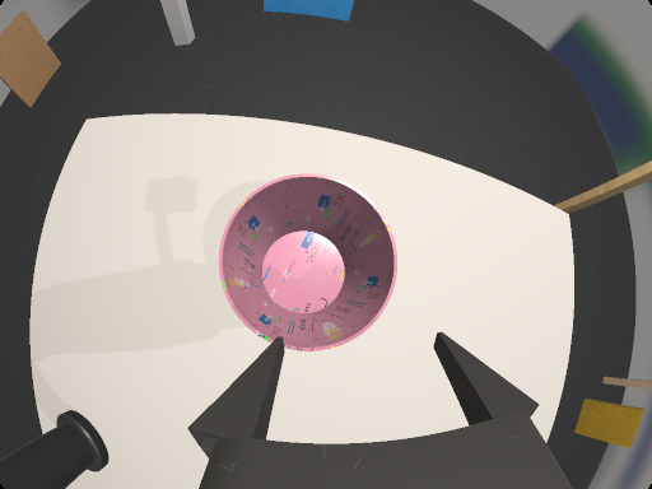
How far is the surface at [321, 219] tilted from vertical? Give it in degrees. about 11 degrees
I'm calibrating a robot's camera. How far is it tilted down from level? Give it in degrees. about 76 degrees
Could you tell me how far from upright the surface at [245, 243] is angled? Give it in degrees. about 9 degrees
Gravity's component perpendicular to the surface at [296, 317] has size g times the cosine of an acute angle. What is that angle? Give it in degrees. about 77 degrees
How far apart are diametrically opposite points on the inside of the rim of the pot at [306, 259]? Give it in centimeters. about 10.5 cm
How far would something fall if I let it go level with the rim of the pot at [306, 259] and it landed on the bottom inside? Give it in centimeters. about 8.5 cm
